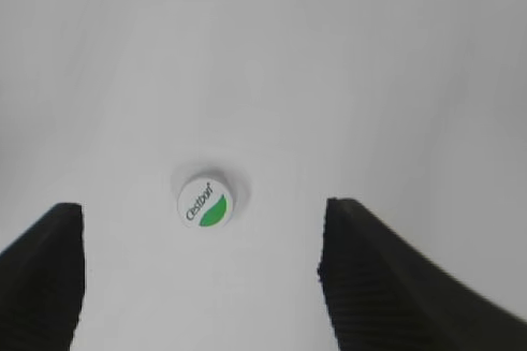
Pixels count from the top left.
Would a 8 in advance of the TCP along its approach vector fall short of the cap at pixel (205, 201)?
no

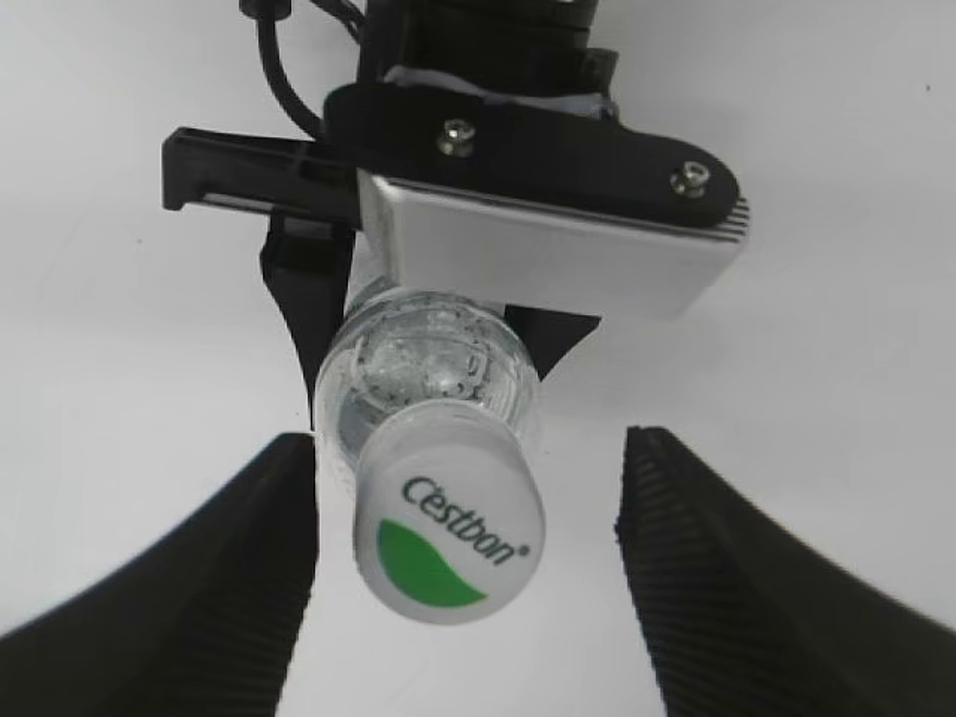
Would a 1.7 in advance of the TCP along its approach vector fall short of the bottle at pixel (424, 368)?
yes

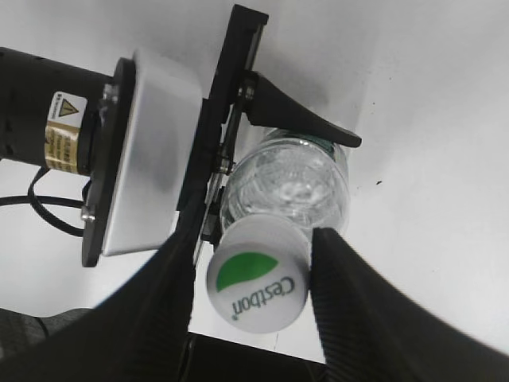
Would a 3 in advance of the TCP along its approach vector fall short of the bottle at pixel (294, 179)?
no

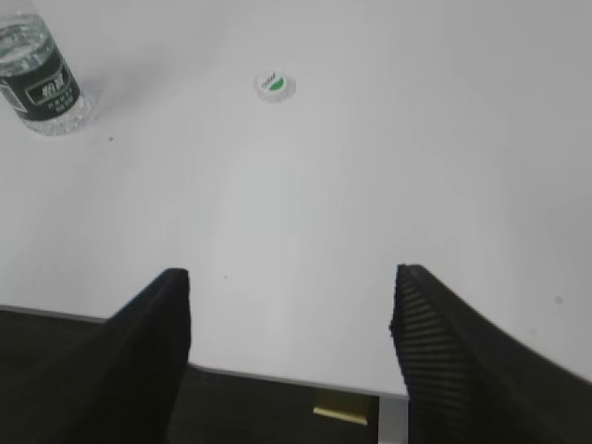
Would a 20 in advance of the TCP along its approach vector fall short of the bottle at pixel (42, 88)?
no

